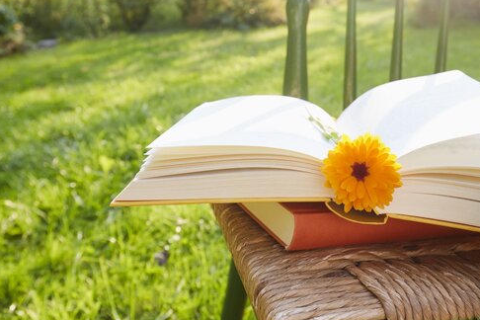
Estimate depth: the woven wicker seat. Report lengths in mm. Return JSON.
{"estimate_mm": 430}

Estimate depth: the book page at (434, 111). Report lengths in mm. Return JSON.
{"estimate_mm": 482}

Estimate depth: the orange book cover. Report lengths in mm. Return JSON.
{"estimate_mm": 458}

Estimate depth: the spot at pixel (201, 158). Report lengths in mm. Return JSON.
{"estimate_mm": 450}

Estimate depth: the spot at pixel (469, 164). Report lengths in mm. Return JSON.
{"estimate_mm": 439}

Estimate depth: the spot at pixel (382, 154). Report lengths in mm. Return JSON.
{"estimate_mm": 437}

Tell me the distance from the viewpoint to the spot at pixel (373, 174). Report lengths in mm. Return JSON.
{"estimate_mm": 431}

